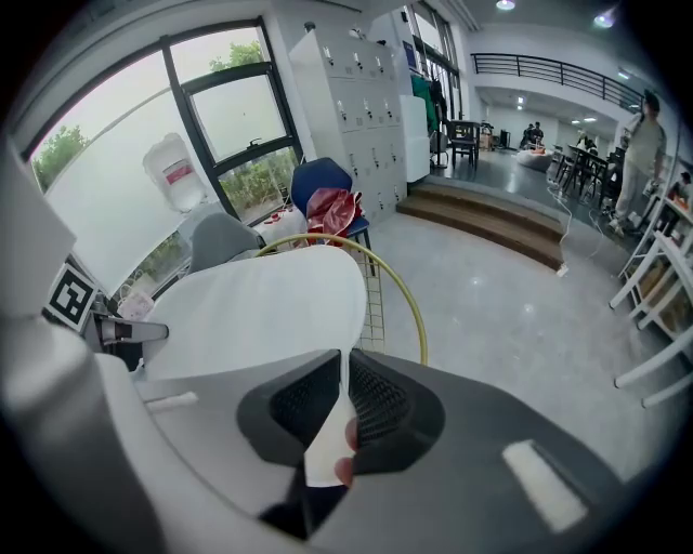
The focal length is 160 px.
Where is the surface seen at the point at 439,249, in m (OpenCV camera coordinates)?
(0.775, -0.198, 1.255)

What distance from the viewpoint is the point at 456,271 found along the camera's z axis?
1059mm

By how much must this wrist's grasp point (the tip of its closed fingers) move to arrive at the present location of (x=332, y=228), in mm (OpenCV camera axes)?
(-73, -317, 846)

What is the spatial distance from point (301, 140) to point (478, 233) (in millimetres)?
1935

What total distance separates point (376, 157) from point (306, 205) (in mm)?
870

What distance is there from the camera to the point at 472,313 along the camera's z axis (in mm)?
815

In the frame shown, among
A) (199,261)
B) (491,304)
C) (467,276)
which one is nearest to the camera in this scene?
(199,261)

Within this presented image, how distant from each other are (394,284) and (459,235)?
0.852 meters

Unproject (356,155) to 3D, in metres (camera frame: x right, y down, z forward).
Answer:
(0.086, -0.978, 1.185)

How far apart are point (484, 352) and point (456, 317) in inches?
9.75

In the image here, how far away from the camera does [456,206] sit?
1.508m

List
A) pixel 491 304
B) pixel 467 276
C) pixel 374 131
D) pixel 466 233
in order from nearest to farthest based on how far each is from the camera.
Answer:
pixel 491 304
pixel 467 276
pixel 374 131
pixel 466 233

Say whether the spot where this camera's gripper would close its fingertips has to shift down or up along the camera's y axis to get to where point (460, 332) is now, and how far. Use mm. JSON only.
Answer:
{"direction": "down", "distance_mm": 274}

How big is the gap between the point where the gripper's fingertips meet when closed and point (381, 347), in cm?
82.5

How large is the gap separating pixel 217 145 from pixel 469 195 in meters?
2.557

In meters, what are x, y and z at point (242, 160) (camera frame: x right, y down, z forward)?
(-0.969, -1.046, 1.191)

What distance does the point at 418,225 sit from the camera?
1.559 m

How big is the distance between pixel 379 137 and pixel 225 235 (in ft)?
4.834

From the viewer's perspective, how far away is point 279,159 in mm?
1502

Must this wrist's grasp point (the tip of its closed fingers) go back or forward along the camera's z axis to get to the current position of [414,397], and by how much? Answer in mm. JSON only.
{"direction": "back", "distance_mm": 52}

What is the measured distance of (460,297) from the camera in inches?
35.82

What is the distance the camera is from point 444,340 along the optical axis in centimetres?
76.3

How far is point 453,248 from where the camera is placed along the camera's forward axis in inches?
48.12

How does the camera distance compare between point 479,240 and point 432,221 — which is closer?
point 479,240

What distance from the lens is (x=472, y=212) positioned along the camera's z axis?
1.364 meters

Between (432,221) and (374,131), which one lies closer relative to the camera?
(374,131)

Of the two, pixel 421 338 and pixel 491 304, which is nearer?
pixel 421 338
